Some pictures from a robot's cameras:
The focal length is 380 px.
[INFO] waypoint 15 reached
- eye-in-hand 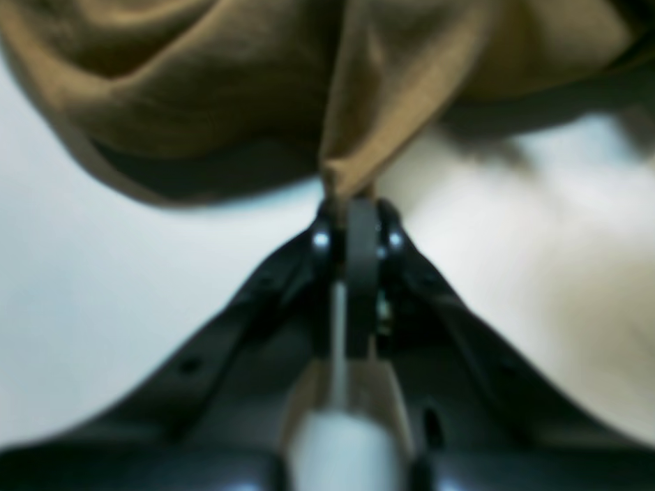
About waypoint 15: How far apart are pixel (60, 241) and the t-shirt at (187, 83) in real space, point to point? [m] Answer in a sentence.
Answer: The 3D distance between pixel (60, 241) and the t-shirt at (187, 83) comes to 0.068 m.
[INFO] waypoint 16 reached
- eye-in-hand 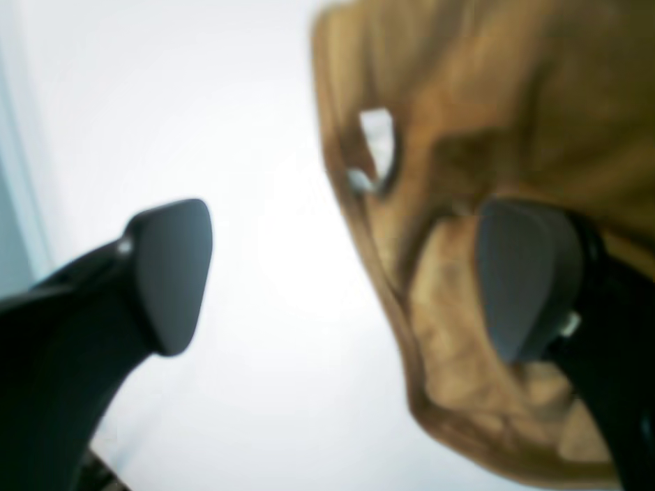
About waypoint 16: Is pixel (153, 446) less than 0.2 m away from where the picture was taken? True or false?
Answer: False.
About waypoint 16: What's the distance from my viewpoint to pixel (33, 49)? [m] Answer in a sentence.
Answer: The scene depth at pixel (33, 49) is 0.319 m.
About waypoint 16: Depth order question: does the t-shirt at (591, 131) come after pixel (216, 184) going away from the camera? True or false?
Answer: False.
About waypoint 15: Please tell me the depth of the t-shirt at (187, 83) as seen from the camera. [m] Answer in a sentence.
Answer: The t-shirt at (187, 83) has a depth from the camera of 0.121 m.
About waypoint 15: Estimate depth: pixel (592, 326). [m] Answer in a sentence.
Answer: Pixel (592, 326) sits 0.138 m from the camera.
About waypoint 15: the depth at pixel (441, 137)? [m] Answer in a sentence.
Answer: The depth of pixel (441, 137) is 0.152 m.
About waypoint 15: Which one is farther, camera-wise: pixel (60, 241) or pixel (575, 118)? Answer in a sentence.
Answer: Between pixel (60, 241) and pixel (575, 118), the greater distance from the camera belongs to pixel (575, 118).
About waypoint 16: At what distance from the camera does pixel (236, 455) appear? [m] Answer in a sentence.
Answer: From the lens, pixel (236, 455) is about 0.356 m away.
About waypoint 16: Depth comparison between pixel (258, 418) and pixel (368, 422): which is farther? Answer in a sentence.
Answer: Depth comparison of pixel (258, 418) and pixel (368, 422): the farther is pixel (258, 418).
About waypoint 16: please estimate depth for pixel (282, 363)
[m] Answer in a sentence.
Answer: Along the camera's viewing axis, pixel (282, 363) is 0.262 m out.
